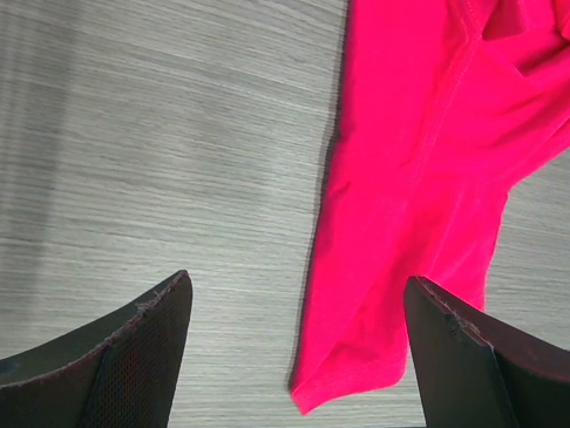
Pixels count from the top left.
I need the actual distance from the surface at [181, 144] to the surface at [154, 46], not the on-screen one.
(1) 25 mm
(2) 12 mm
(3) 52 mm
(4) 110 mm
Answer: 3
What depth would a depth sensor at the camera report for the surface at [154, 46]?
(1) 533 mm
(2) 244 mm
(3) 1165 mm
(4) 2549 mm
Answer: 2
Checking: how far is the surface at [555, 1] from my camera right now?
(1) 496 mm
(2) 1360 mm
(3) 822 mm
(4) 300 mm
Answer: 4
